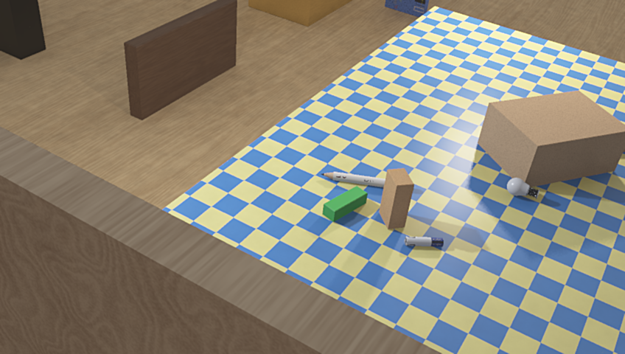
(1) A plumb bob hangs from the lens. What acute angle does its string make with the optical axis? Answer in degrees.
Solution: 53
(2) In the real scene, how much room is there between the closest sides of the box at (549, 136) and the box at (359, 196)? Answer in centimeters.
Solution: 22
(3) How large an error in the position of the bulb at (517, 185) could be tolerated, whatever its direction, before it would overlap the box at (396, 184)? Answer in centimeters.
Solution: 16
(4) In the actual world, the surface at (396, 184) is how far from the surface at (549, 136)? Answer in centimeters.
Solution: 25
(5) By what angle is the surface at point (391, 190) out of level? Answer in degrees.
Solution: 89
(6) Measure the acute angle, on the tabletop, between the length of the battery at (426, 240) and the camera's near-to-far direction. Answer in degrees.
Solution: 84
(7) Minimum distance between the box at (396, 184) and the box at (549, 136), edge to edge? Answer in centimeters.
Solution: 19
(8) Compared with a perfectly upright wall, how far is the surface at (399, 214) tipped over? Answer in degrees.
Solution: 0
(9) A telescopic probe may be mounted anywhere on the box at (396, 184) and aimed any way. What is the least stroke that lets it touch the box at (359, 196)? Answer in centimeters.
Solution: 2
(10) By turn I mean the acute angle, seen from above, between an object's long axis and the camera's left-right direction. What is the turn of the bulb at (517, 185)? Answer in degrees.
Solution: 27
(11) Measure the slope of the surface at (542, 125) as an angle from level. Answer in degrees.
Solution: 0
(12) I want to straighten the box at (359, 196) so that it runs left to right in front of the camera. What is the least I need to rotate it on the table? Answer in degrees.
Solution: 44
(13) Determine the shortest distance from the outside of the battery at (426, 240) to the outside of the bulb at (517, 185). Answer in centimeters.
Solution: 14
